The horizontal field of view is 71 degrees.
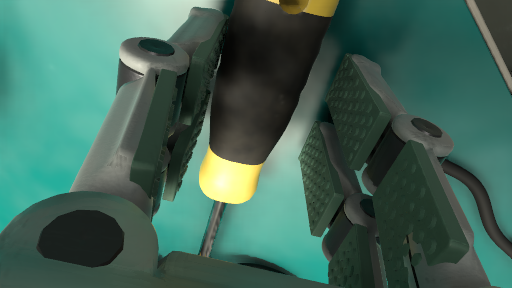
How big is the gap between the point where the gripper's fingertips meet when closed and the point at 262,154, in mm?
18

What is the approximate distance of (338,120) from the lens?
0.405ft

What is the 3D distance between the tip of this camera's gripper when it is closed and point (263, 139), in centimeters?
1.0

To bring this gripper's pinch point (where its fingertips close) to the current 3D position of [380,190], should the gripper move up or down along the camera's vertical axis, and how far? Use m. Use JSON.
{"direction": "down", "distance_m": 0.022}

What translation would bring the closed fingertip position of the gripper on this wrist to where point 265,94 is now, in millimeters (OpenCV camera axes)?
(-1, -7, -7)

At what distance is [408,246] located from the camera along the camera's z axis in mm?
70

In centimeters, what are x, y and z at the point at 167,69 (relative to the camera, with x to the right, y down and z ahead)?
(-2.0, -1.6, 7.9)

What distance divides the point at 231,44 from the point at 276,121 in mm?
31

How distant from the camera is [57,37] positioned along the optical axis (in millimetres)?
153

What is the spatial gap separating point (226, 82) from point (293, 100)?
0.080 ft

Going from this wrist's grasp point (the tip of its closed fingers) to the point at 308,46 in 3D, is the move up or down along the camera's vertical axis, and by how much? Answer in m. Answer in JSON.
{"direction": "up", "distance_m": 0.021}

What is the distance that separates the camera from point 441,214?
0.06 m

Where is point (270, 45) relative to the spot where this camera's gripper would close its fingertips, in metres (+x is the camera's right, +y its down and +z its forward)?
(0.000, -0.020, -0.017)

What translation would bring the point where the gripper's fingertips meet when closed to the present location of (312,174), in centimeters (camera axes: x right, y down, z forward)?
(1.7, 2.2, 0.7)

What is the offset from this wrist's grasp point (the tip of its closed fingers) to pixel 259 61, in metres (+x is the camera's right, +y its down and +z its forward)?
(-0.003, -0.016, -0.014)

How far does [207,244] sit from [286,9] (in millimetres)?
119

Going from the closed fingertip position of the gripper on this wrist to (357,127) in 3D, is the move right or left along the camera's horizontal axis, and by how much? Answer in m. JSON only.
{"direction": "right", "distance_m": 0.026}

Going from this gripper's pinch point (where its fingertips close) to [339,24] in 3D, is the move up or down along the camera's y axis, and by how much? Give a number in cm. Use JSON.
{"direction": "up", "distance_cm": 3.5}

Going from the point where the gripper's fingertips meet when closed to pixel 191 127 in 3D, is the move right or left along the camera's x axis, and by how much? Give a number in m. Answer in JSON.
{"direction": "left", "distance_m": 0.025}

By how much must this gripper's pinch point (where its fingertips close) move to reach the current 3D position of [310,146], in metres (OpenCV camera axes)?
(0.018, 0.011, 0.016)
